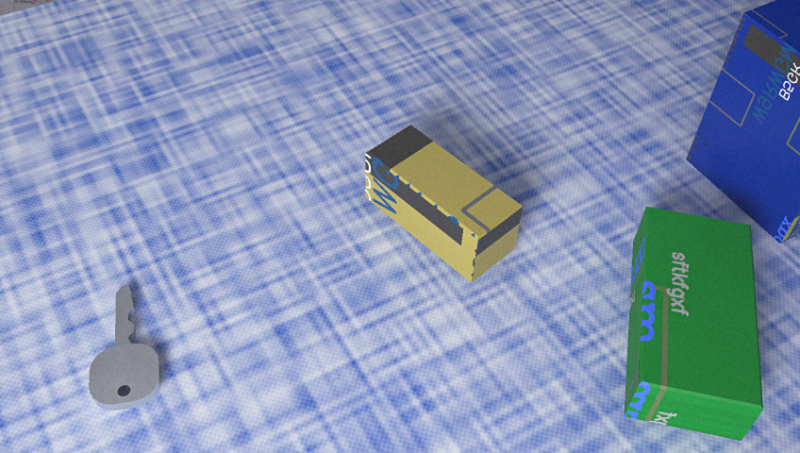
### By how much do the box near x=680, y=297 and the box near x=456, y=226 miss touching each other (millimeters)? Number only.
42

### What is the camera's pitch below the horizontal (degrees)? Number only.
49

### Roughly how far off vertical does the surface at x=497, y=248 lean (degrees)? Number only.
0

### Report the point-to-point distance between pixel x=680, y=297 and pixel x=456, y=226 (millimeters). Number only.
76

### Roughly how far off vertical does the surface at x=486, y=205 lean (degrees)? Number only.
90

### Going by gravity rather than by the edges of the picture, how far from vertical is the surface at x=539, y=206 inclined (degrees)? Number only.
90

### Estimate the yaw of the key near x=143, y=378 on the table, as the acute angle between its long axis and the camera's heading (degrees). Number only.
14

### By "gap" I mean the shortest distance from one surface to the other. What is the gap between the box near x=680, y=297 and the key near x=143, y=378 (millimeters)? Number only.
146

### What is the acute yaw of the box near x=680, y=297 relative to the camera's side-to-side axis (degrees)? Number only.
78

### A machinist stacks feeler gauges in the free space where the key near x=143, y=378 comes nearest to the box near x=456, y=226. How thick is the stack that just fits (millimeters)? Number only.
92

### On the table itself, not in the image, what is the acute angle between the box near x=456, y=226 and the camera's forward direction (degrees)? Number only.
46

